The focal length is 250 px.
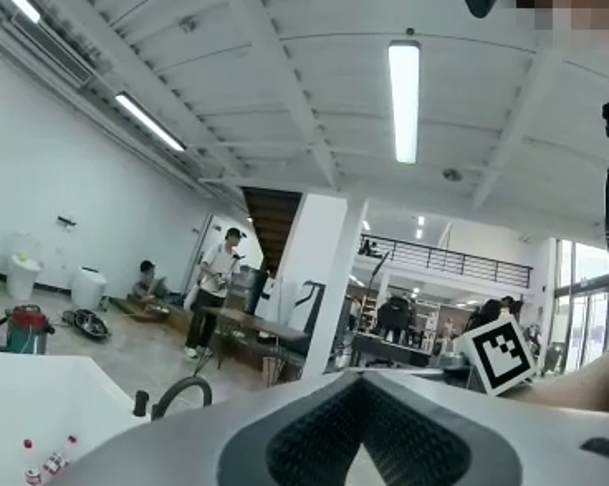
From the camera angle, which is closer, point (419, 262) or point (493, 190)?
point (493, 190)

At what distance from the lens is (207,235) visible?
5767mm

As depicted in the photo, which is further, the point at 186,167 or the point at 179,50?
the point at 186,167

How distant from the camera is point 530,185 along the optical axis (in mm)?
2107

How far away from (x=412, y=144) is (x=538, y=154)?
1.304 m

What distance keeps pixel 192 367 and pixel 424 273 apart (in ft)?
13.513

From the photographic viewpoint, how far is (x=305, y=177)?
12.674 feet

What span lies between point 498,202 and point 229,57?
11.742 feet

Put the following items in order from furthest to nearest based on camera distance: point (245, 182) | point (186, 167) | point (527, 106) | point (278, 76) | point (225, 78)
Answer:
point (186, 167), point (245, 182), point (225, 78), point (278, 76), point (527, 106)

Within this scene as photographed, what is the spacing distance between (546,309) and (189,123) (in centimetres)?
711.3

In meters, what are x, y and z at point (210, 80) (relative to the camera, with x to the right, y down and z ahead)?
(-1.071, -1.747, 2.460)

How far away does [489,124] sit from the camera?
170.8cm

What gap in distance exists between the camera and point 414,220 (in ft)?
14.261

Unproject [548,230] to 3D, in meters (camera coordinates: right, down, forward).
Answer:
(3.222, -0.200, 2.356)

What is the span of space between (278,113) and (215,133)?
1.325 m

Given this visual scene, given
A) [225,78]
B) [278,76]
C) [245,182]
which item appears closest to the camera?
[278,76]

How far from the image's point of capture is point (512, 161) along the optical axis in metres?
1.938

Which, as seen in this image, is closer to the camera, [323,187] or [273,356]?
[273,356]

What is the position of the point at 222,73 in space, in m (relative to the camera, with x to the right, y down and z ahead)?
(-0.898, -1.722, 2.317)

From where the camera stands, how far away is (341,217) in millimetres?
4106

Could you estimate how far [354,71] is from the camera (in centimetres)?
182.6

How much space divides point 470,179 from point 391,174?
3.403ft

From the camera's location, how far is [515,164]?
1948 millimetres
